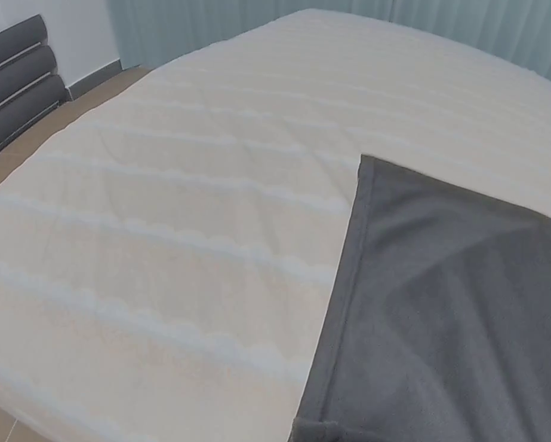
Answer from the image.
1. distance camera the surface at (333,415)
That's 15.1 cm.
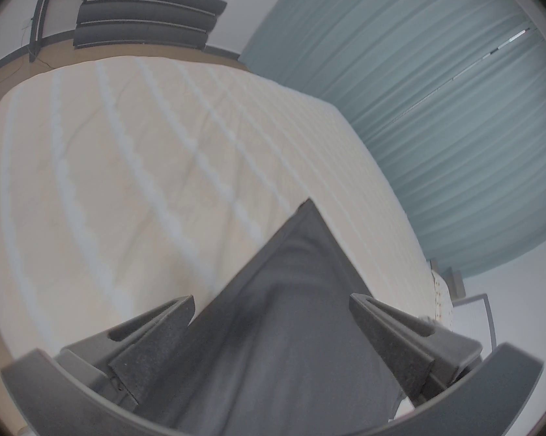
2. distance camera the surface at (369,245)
That's 38.8 cm.
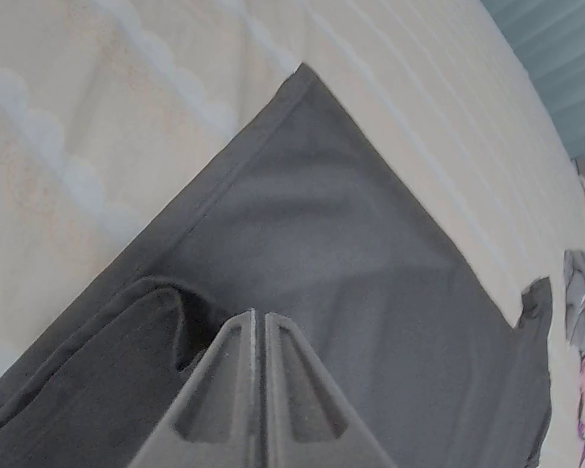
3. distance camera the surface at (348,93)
That's 23.0 cm.
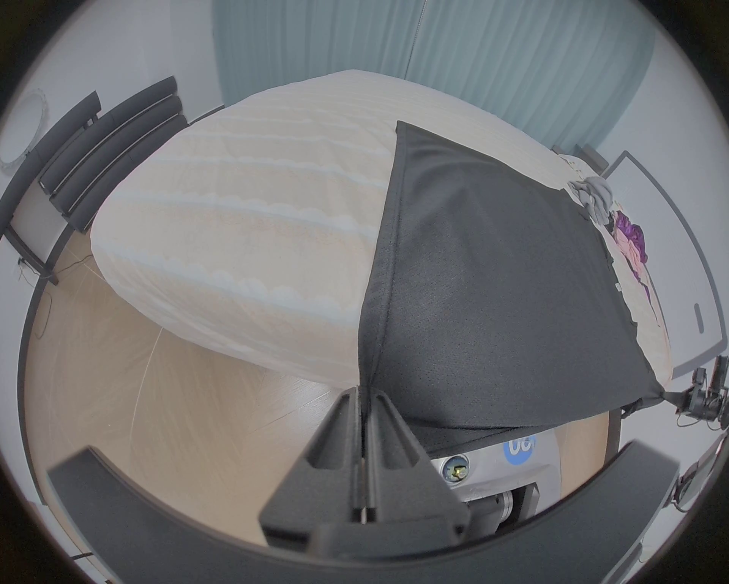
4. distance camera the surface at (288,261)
That's 14.6 cm.
